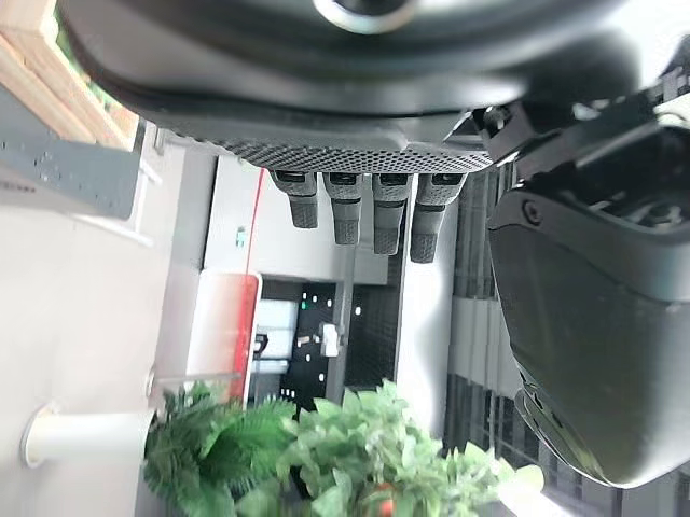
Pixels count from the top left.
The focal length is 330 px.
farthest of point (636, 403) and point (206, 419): point (206, 419)
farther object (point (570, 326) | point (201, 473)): point (201, 473)
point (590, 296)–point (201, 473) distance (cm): 153.8
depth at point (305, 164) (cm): 9.1
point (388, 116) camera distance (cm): 5.3
